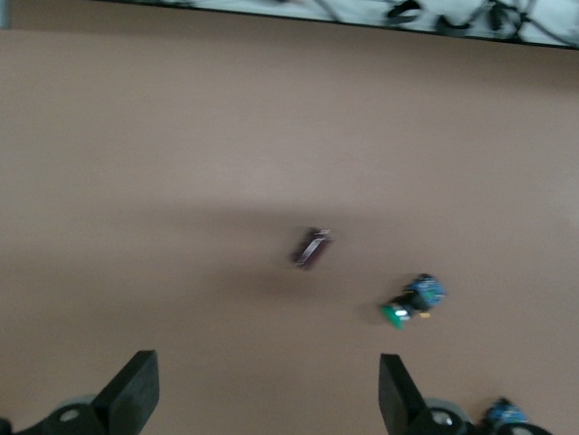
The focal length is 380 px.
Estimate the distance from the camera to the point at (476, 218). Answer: 19.8 inches
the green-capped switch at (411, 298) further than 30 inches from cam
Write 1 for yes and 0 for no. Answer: 0
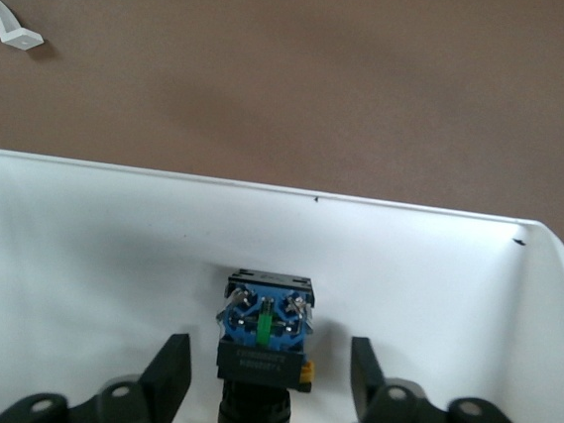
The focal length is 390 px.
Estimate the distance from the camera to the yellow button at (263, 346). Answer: 5.6 inches
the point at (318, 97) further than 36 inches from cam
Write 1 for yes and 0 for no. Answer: 0
